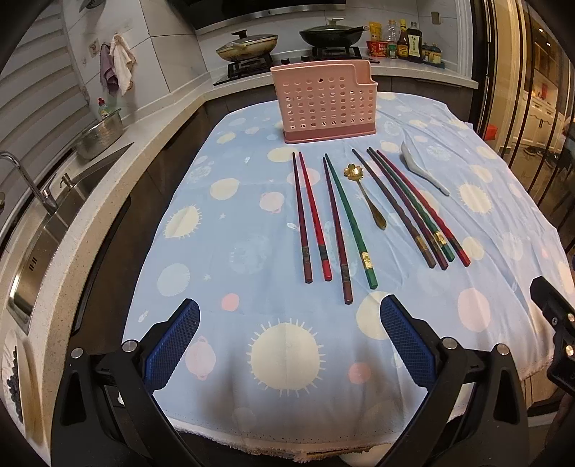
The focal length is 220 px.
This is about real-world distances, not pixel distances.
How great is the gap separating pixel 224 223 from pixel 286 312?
148 mm

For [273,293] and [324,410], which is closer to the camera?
[324,410]

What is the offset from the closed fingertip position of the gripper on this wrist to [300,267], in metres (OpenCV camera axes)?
(0.013, 0.001, 0.094)

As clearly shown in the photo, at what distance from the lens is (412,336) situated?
0.244ft

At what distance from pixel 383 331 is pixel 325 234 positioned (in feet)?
0.402

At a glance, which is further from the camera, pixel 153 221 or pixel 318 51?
pixel 318 51

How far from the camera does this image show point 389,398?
12.8 centimetres

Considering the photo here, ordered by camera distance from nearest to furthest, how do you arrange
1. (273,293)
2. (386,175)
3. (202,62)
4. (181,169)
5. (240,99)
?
1. (273,293)
2. (386,175)
3. (181,169)
4. (240,99)
5. (202,62)

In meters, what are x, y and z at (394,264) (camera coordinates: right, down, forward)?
(0.109, 0.032, 0.207)

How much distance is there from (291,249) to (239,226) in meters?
0.079

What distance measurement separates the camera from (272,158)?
366 mm

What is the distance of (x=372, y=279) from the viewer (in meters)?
0.198

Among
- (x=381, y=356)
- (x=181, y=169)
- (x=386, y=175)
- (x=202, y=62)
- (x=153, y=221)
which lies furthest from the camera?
(x=202, y=62)

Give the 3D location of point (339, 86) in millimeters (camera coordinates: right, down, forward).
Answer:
(86, -246, 306)

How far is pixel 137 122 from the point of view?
0.733m

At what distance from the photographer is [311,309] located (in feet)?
0.636

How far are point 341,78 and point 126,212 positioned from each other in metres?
0.473

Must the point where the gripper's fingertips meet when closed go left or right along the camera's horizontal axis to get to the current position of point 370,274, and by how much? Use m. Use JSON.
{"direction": "right", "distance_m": 0.080}

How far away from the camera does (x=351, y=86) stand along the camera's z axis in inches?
12.09

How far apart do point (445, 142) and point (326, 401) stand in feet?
1.579

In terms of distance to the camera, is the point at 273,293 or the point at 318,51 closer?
the point at 273,293

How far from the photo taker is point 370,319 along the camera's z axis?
0.177m

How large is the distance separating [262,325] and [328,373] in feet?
0.245

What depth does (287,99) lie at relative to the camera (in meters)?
0.328

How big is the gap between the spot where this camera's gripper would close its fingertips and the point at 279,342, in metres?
0.078

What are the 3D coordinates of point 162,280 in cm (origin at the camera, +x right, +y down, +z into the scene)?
(-15.8, 5.9, 24.1)

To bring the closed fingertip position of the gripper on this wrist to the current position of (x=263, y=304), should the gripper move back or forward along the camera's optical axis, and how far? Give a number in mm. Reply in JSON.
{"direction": "forward", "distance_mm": 73}
